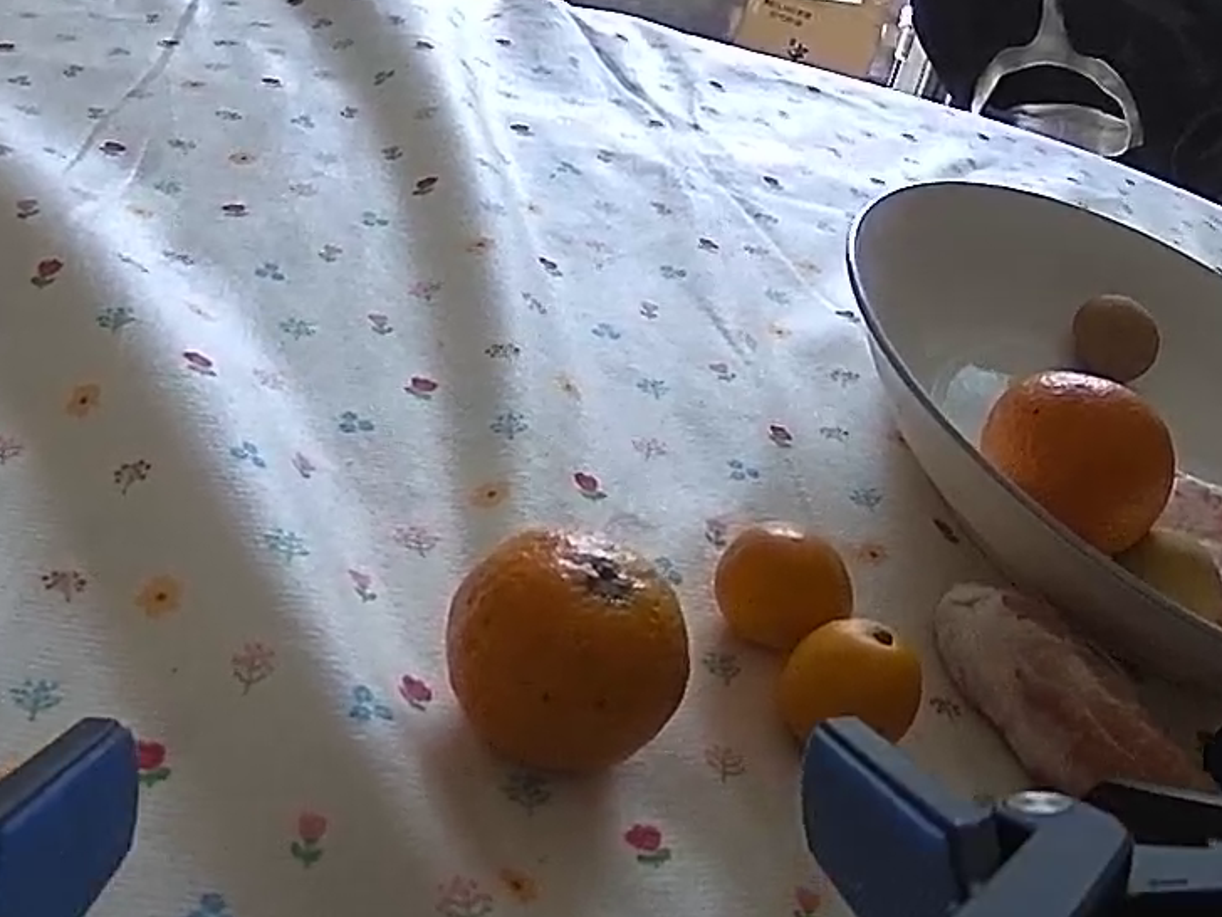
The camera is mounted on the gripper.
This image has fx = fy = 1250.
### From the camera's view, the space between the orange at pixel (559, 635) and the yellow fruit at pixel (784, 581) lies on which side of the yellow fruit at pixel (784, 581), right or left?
left

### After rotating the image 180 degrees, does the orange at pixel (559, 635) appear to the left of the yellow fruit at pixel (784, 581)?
no

